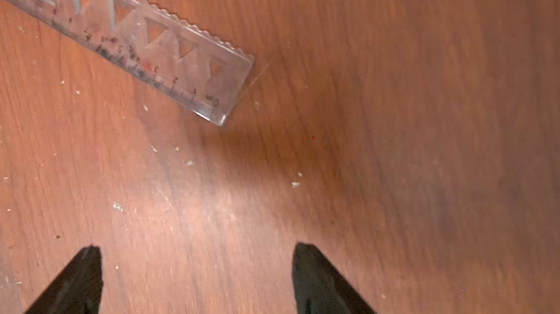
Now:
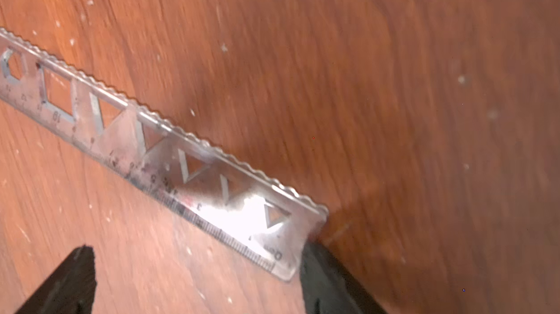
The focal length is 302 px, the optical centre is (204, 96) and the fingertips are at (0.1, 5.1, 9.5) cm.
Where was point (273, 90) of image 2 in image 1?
out of view
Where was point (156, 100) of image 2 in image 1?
out of view
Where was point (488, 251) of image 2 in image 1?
[360, 70]
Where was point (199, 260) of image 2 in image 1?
[154, 116]
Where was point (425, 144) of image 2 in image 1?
out of view
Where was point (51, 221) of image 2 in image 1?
[24, 104]
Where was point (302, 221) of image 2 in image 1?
[236, 69]
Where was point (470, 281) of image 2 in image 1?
[349, 95]
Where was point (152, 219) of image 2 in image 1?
[117, 85]
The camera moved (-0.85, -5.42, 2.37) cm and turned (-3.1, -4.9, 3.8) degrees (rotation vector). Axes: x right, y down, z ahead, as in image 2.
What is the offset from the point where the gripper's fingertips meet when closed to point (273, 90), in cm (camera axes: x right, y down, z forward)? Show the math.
In image 1: out of view, so can't triangulate
Depth ≈ 8.8 cm
Right of the camera = (x − centre x) × depth / focal length = (273 − 204) × 8.8 / 302 = 2.0 cm
Down from the camera = (y − centre y) × depth / focal length = (90 − 96) × 8.8 / 302 = -0.2 cm
Offset = (right, down, depth) − fingertips = (2.0, -0.2, 8.8) − (0.1, 5.1, 9.5) = (1.9, -5.3, -0.7) cm
Would the fingertips close on that exact spot? no
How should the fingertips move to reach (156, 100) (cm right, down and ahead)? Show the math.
In image 1: out of view, so can't triangulate
Depth ≈ 10.4 cm
Right of the camera = (x − centre x) × depth / focal length = (156 − 204) × 10.4 / 302 = -1.7 cm
Down from the camera = (y − centre y) × depth / focal length = (100 − 96) × 10.4 / 302 = 0.1 cm
Offset = (right, down, depth) − fingertips = (-1.7, 0.1, 10.4) − (0.1, 5.1, 9.5) = (-1.8, -5.0, 0.9) cm
Would the fingertips close on that exact spot? no
